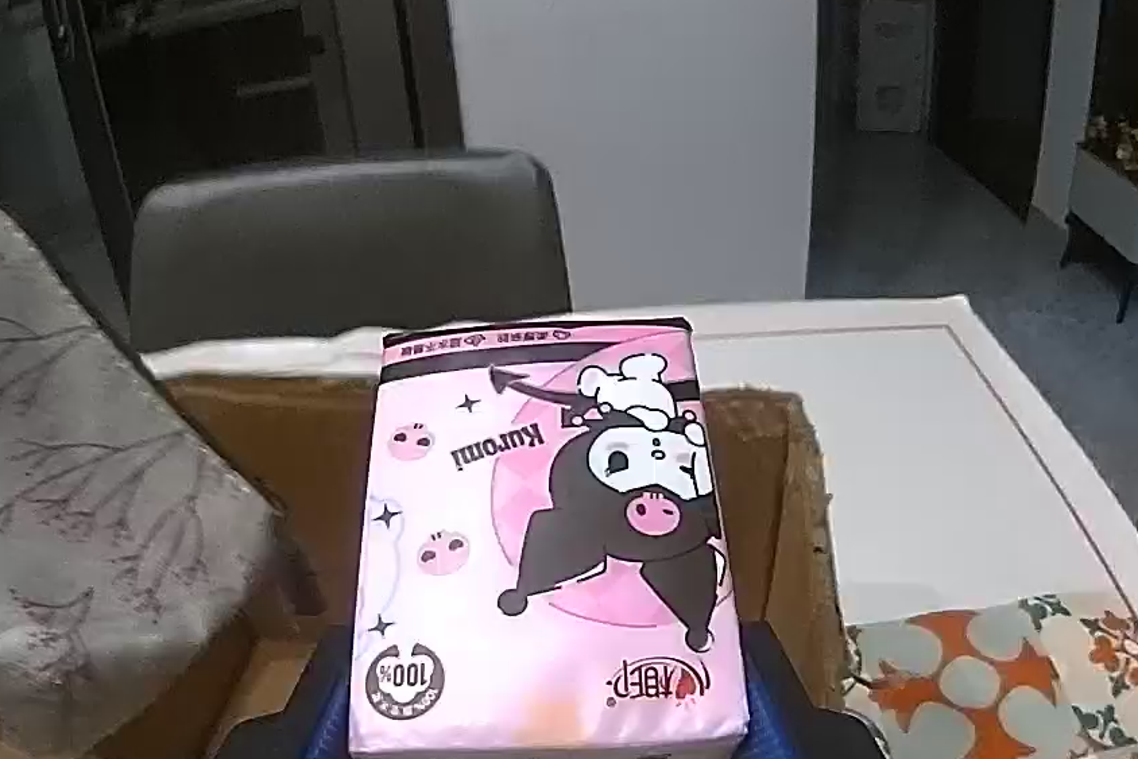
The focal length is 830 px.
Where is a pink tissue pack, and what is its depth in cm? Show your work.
Position in the image: (544, 612)
Edge pixels: (359, 566), (721, 540)
Size in the image = sqrt((721 - 359)^2 + (566 - 540)^2) = 363 px
Actual size ≈ 4.9 cm
Distance = focal length * actual size / size in the image = 830 * 4.9 / 363 = 11.2 cm
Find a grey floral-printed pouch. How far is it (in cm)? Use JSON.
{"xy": [11, 515], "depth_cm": 11.5}
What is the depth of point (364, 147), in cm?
149.2
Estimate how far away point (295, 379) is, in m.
0.266
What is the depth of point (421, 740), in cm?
9.3
